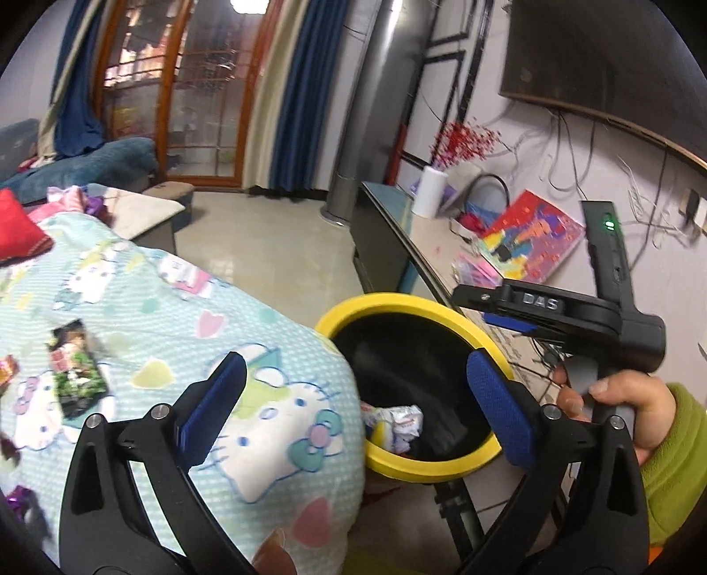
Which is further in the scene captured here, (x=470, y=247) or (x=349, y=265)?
(x=349, y=265)

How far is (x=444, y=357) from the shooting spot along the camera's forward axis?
1.350 feet

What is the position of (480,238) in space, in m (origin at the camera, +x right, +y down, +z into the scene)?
(0.449, -0.153, 0.883)

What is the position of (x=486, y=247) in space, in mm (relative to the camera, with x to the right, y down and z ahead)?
(455, -117, 846)

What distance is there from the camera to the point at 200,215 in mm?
1600

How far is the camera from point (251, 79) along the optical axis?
1.61 metres

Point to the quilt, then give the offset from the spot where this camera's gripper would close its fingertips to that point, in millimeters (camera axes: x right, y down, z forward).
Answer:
[177,310], offset (-165, -8, 86)

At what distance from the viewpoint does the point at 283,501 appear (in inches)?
4.52

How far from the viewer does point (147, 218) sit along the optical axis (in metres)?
0.63

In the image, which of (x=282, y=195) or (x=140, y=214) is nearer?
(x=140, y=214)

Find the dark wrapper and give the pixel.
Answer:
[77, 367]

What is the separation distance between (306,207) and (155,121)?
164.5 centimetres

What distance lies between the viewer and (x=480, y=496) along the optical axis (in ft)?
0.94

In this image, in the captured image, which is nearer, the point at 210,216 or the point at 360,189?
the point at 360,189

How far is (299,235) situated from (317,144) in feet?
2.60

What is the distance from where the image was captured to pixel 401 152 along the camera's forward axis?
5.831ft

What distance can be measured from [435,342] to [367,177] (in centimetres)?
158.7

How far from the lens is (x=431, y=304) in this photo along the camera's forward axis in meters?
0.41

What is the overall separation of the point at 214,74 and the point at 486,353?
256.8cm
